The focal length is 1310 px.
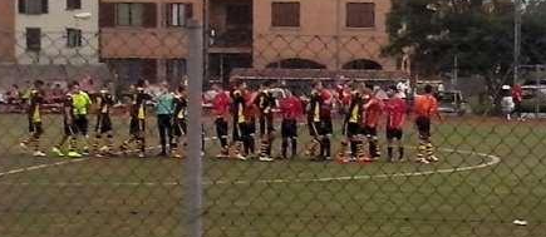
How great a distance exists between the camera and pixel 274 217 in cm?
1537

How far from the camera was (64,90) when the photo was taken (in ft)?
106

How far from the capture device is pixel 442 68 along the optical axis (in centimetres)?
4992

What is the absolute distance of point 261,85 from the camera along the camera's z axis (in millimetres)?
30490

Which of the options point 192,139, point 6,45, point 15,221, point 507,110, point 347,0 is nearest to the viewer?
point 192,139

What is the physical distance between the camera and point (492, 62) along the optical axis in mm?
53335

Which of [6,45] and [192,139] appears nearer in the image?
[192,139]

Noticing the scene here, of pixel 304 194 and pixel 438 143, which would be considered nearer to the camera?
pixel 304 194

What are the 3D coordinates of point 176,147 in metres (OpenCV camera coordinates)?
(-2.24, 0.67, 30.33)

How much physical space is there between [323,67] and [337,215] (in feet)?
57.3

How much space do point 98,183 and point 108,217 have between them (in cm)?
575

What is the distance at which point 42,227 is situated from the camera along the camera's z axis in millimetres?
14731

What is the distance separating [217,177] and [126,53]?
35.7 ft

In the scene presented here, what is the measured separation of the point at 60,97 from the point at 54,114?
550 cm

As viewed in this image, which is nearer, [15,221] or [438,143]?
[15,221]

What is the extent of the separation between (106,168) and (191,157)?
65.2 feet

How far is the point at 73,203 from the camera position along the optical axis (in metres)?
17.7

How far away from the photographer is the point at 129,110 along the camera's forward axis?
30474 mm

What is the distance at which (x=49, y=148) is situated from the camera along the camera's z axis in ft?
106

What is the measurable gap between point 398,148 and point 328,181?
745cm

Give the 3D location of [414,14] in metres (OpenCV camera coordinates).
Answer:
(5.98, -4.39, 55.25)

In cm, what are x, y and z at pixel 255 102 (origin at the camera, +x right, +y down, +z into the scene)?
(-40, -37, 2978)

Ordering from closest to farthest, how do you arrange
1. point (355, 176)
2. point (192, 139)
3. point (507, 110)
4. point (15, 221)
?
1. point (192, 139)
2. point (15, 221)
3. point (507, 110)
4. point (355, 176)
